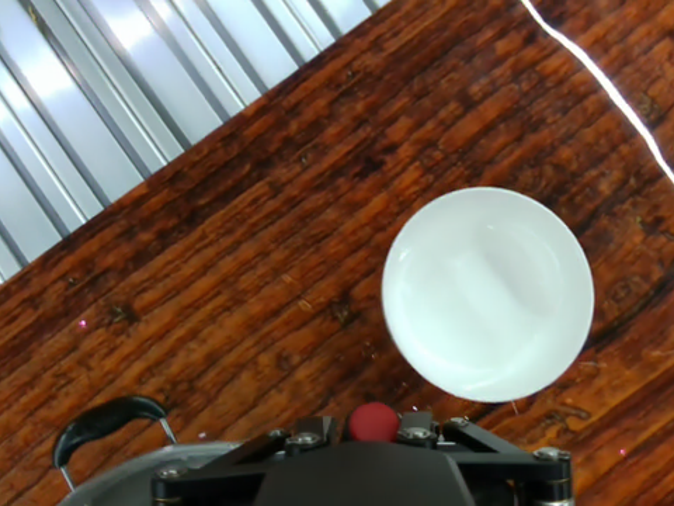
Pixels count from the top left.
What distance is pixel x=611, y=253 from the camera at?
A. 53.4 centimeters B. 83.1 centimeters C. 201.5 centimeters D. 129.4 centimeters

A.

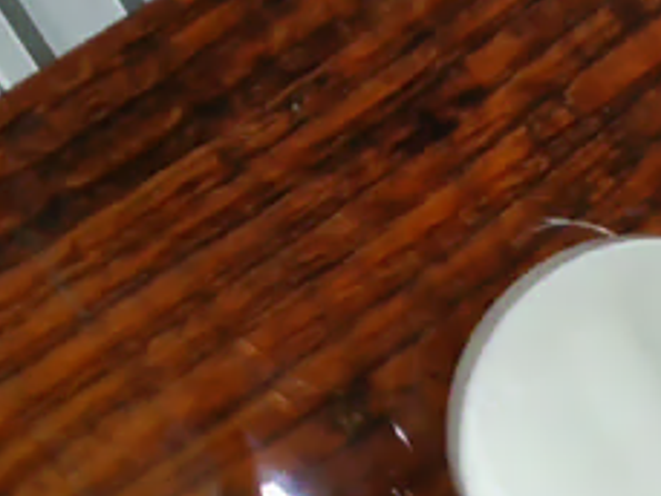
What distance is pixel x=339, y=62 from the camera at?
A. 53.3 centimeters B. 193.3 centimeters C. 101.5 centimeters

A.

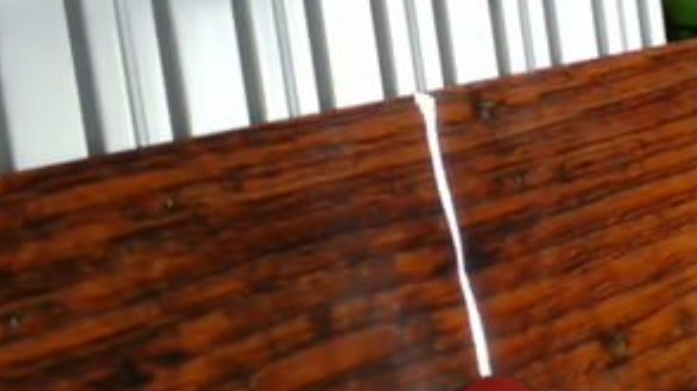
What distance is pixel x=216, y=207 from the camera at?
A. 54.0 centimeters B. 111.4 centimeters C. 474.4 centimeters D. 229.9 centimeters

A.

